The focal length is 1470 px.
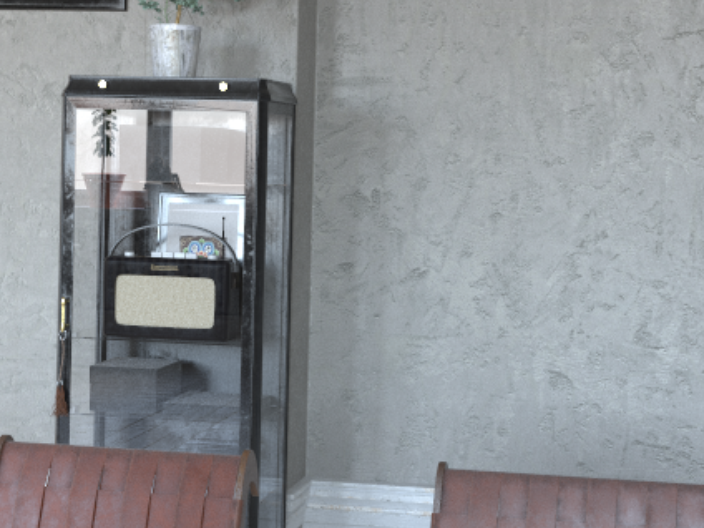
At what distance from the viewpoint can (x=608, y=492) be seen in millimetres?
2618

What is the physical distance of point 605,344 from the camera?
4289 millimetres

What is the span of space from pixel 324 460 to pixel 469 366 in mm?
534

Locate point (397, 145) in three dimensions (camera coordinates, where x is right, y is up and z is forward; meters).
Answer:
(0.14, 0.36, 4.39)

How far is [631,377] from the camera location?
428 cm

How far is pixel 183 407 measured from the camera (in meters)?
3.95

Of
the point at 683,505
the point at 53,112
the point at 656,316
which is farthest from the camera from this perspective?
the point at 53,112

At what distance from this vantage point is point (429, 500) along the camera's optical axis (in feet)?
14.4

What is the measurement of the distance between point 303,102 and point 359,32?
285mm

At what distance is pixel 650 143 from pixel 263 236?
118cm

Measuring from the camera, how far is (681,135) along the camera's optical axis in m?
4.20

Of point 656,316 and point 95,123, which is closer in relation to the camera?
point 95,123

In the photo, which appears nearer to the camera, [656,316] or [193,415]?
[193,415]

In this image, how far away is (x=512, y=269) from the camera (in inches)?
171

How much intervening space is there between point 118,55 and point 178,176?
83 centimetres

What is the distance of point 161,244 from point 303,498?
3.13ft

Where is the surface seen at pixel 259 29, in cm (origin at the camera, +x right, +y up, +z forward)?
(-27, 68, 426)

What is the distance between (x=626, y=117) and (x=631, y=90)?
0.26 feet

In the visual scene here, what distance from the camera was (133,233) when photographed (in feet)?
12.9

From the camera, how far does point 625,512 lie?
260 centimetres

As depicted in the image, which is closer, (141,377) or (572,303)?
(141,377)

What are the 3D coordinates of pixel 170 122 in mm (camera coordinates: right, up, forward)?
(-478, 376, 3902)

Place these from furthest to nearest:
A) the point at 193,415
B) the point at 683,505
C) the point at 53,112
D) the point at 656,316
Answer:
the point at 53,112
the point at 656,316
the point at 193,415
the point at 683,505
